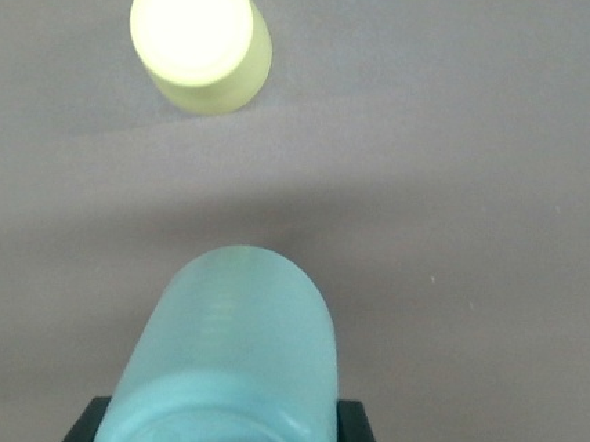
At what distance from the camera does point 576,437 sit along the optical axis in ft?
1.230

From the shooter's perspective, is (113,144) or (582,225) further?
(582,225)

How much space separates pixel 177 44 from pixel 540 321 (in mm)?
288

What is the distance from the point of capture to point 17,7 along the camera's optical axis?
1.033ft

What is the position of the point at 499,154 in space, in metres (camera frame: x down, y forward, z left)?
(-0.042, 0.344, -0.128)

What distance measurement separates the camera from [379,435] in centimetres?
36.8

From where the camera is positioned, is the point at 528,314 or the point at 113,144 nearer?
the point at 113,144

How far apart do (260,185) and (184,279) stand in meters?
0.159

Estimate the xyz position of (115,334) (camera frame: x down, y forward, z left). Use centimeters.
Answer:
(7.6, 34.7, 11.9)

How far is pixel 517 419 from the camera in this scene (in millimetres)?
371

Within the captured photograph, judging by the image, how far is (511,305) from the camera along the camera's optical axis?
35.9 centimetres

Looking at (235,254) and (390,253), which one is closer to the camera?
(235,254)

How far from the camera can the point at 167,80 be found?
0.255 metres

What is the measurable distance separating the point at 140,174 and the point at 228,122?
6.5cm

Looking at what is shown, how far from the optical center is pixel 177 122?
0.330 metres

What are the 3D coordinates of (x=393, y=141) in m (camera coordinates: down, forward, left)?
(-0.050, 0.339, -0.061)

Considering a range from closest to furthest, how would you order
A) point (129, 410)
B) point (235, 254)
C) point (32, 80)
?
point (129, 410) < point (235, 254) < point (32, 80)

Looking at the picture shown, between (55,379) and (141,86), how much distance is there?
203 mm

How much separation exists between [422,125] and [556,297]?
14.6 cm

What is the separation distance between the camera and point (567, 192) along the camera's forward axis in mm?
350

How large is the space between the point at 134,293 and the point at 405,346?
18.3 centimetres

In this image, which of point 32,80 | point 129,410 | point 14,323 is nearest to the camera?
point 129,410

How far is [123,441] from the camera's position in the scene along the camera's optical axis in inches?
4.51
